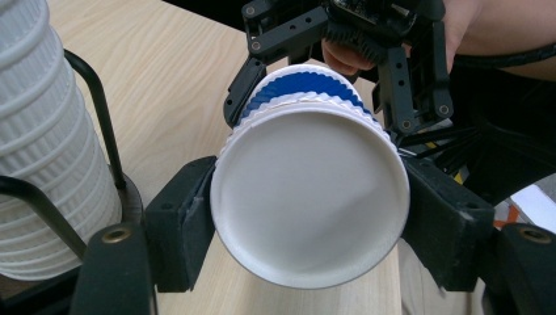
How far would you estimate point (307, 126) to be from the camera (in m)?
0.079

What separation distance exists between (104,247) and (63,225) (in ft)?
0.321

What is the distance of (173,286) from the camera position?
7.2 cm

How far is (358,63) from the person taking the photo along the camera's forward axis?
0.188m

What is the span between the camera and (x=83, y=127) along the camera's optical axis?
0.136m

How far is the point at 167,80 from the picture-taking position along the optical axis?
335 millimetres

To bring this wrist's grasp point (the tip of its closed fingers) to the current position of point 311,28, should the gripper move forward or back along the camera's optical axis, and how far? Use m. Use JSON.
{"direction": "forward", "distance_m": 0.049}

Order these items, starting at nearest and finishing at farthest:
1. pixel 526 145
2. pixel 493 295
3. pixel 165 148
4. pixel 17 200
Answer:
pixel 493 295 → pixel 17 200 → pixel 165 148 → pixel 526 145

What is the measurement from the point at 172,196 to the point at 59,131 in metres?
0.080

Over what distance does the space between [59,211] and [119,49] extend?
0.283m

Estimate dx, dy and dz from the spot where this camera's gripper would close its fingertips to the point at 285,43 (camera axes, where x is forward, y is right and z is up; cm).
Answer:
(5.1, -0.6, 7.3)

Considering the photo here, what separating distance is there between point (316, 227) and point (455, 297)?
358mm

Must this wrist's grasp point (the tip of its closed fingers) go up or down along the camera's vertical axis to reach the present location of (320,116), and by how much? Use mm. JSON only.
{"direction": "up", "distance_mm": 19}

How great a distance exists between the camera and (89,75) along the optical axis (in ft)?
0.481

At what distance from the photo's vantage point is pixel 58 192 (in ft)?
0.432

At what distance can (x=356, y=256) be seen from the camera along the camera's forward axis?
8.9 cm

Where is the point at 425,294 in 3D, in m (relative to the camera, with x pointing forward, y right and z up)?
(0.336, 0.175, -0.163)

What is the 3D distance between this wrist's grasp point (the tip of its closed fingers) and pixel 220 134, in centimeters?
20.9

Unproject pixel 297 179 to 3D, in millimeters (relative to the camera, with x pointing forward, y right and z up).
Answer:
(84, 5, -6)

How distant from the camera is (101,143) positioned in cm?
26.1

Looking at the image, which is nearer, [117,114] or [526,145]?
[117,114]

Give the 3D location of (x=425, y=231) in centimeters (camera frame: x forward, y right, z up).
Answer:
(7.9, 4.1, -2.1)

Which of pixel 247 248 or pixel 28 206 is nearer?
pixel 247 248

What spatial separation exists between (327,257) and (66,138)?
4.71 inches

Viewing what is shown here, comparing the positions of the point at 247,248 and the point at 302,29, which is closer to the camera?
the point at 247,248

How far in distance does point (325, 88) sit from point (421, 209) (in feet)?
0.157

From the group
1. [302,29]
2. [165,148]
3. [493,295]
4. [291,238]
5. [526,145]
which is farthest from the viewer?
[526,145]
